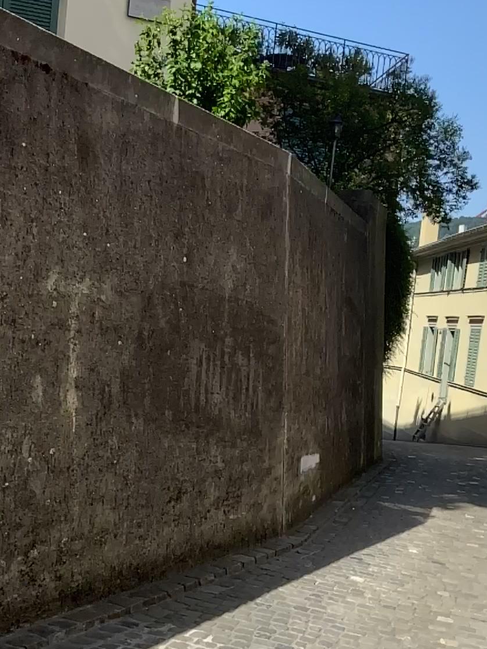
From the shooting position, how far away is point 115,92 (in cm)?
476

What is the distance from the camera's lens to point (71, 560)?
4323mm

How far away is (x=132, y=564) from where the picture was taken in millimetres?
4773

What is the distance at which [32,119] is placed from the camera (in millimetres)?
4069

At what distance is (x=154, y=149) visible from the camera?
16.5 feet
